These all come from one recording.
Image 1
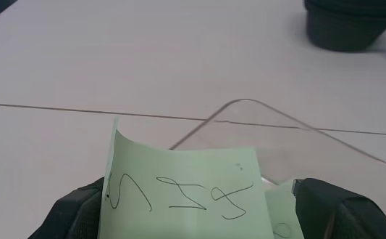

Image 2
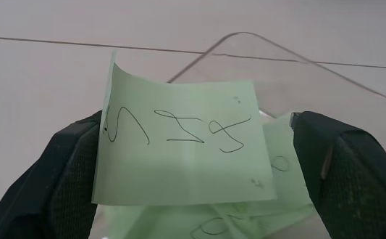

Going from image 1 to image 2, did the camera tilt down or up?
down

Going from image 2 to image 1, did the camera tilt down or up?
up

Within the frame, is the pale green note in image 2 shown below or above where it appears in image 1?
above

